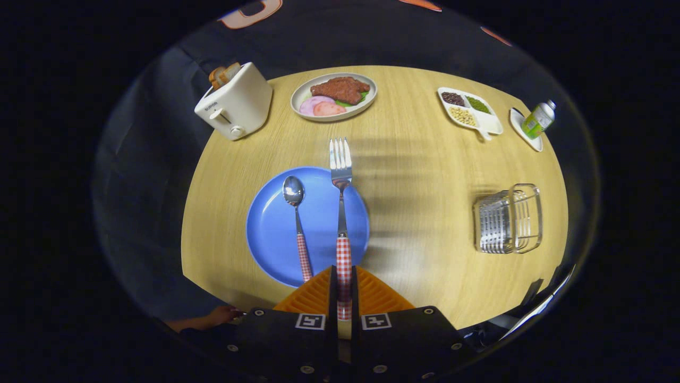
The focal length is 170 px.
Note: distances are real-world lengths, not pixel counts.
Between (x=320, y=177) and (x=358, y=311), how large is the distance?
24.5 cm

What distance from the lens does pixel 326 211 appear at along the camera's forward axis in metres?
0.277

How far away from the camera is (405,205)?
26.3cm

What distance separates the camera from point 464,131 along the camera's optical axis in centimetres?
28.0

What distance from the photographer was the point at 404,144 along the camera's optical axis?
0.972 feet

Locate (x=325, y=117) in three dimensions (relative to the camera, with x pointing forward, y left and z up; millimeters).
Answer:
(319, 38, 188)

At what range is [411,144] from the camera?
293 millimetres

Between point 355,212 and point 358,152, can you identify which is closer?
point 355,212

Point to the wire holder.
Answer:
(508,219)

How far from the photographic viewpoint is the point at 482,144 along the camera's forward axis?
0.263 meters

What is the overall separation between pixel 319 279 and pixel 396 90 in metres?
0.479

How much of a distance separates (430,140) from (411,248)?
229 mm

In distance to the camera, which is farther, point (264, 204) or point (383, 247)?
point (264, 204)

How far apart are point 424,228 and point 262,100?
1.613 ft

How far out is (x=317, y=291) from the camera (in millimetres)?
98

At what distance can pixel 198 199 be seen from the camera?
0.359m

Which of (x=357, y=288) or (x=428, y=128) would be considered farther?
(x=428, y=128)

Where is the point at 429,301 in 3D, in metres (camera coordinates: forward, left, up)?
(0.208, -0.137, -0.190)
